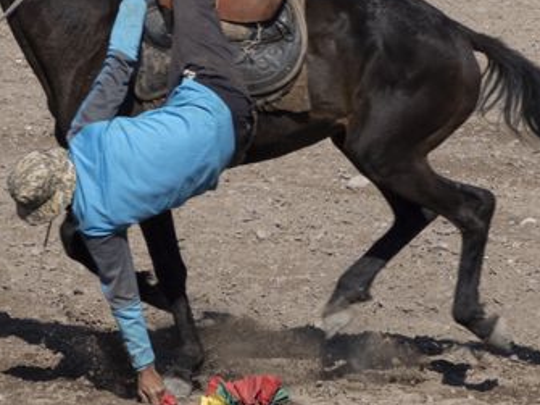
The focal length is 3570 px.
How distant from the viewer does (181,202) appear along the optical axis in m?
14.9

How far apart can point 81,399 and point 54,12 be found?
176cm

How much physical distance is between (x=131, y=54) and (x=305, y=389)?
1.82 meters

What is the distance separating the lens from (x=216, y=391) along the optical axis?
15.4 m

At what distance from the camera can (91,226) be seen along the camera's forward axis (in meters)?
14.6

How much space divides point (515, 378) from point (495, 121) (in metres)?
7.96

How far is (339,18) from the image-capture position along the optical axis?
16.1 meters

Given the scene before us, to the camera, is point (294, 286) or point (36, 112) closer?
point (294, 286)

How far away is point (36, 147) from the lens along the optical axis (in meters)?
23.0

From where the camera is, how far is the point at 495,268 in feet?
62.9

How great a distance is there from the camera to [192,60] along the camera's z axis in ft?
49.5

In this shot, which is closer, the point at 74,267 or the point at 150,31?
the point at 150,31

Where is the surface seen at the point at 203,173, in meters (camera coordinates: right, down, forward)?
(-0.27, -0.12, 14.74)

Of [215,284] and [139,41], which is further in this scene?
[215,284]

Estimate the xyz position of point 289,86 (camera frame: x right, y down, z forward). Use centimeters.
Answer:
(9, -51, 1577)

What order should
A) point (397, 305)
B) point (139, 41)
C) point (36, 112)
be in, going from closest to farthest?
point (139, 41), point (397, 305), point (36, 112)

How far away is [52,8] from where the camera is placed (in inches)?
630

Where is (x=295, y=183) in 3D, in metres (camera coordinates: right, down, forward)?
(0.16, -0.12, 21.94)

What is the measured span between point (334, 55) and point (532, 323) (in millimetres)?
2523

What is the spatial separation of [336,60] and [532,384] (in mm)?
1712

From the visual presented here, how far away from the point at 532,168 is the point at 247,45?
279 inches

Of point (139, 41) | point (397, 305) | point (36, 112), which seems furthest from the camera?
point (36, 112)

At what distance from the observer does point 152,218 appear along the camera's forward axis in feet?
51.7
